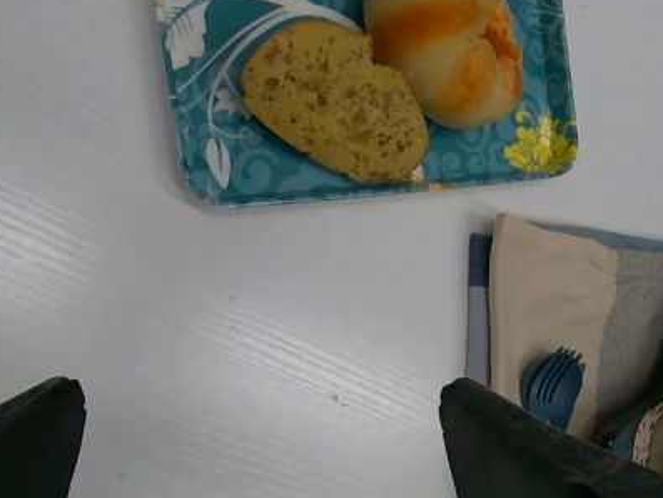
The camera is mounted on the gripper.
Measured in 3D, the distance from the spot at 498,378 to the spot at 314,5 is 9.3 in.
The depth of the spot at 486,109 is 14.7 in.
In camera coordinates, the spot at 540,430 has a depth of 4.2 in.
In camera coordinates, the spot at 314,5 has a depth of 14.3 in.
Of the spot at 551,388 and the spot at 446,89, the one nearer the lens is the spot at 446,89.
